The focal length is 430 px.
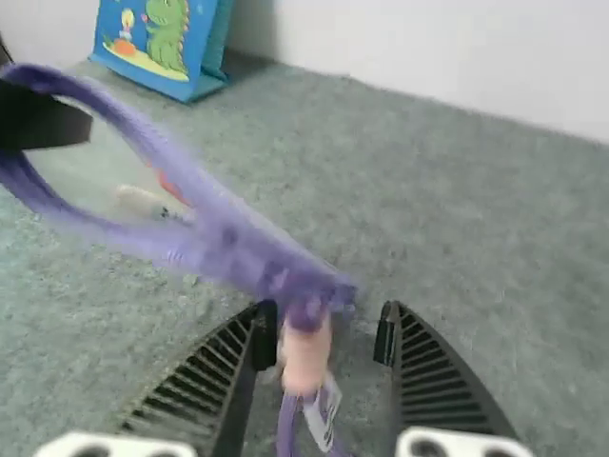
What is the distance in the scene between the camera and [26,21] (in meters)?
0.981

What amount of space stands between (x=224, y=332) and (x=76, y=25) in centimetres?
98.6

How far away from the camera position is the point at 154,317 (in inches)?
12.22

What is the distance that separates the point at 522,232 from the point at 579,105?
0.168 metres

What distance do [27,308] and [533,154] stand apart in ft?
1.497

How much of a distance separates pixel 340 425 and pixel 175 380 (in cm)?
18.4

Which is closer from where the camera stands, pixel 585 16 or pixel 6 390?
pixel 6 390

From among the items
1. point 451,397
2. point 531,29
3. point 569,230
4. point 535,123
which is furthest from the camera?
point 535,123

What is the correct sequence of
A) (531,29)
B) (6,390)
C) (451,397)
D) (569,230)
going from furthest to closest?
(531,29), (569,230), (6,390), (451,397)

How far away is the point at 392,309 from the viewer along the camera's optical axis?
12.3 centimetres

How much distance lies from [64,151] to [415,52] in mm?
399

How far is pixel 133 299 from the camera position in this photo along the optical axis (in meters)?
0.323

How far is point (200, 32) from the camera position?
1.623 ft

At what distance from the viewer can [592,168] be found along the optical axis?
0.395 metres

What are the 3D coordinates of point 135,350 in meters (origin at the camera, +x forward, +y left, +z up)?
(0.293, 0.121, -0.083)

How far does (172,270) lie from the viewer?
0.340 m

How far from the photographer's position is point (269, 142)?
457 millimetres

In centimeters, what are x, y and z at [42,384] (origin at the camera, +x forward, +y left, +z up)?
(28.0, 17.7, -10.1)

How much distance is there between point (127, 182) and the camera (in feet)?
1.388

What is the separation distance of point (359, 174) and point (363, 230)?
0.075m

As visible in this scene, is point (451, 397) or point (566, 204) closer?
point (451, 397)

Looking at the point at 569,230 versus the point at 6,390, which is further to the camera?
the point at 569,230

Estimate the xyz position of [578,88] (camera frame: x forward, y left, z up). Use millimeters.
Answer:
(407, -250, 133)
